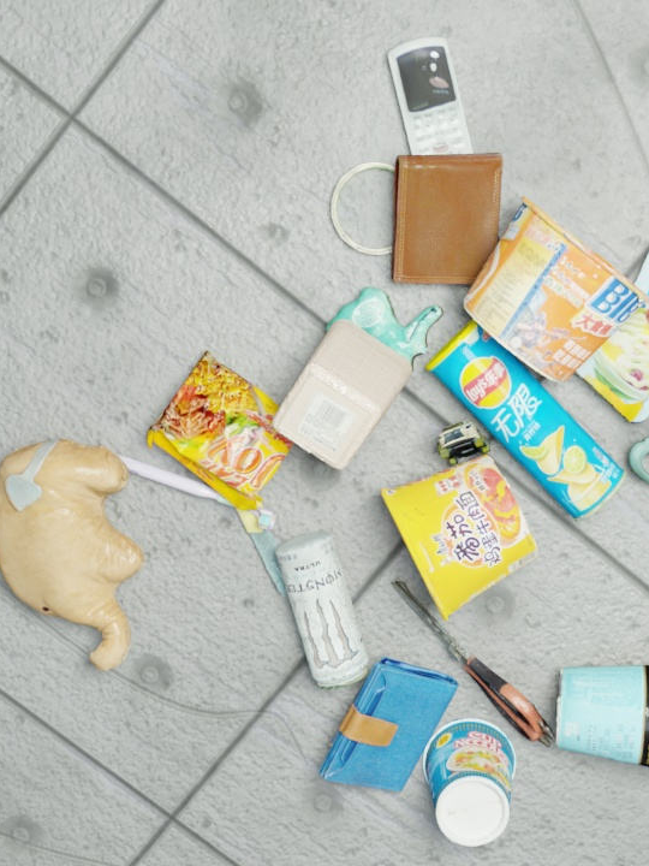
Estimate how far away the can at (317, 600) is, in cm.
108.4
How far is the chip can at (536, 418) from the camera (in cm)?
105.4
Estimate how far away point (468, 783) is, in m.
1.039
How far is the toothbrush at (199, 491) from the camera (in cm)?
107.5
